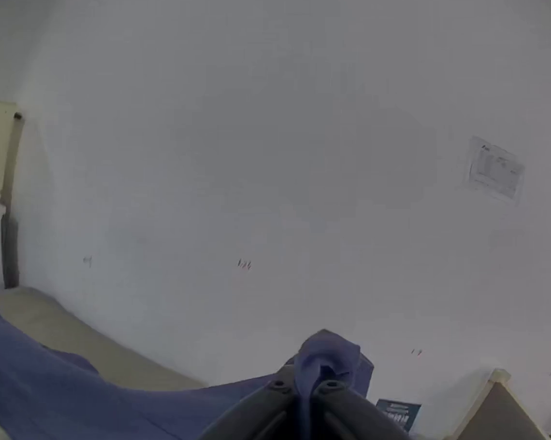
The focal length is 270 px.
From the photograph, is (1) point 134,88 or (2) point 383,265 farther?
(1) point 134,88

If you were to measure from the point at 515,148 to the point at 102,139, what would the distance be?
1437 millimetres

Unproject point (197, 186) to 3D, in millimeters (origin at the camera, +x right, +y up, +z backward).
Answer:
(-240, 105, -824)

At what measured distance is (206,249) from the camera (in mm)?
831

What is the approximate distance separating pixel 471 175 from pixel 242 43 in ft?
2.714

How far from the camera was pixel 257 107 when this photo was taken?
30.77 inches

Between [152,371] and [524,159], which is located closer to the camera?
[524,159]

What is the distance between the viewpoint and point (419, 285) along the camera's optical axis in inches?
28.71

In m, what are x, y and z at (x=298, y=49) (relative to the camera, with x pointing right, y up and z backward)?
(0.056, 0.530, -0.752)

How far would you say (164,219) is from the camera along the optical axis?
2.790 ft

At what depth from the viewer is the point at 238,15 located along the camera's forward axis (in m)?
0.775

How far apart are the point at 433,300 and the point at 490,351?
34.1 centimetres

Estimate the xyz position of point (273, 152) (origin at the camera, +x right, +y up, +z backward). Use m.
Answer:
(-0.009, 0.196, -0.781)

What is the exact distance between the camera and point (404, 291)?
0.737 metres

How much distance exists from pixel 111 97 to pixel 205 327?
0.904m

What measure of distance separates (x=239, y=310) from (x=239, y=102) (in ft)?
2.100

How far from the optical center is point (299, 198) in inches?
30.55

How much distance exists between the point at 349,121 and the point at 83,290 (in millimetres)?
1166

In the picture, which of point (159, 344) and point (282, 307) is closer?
point (282, 307)

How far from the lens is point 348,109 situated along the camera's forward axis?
29.12 inches

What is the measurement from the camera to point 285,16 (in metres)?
0.751
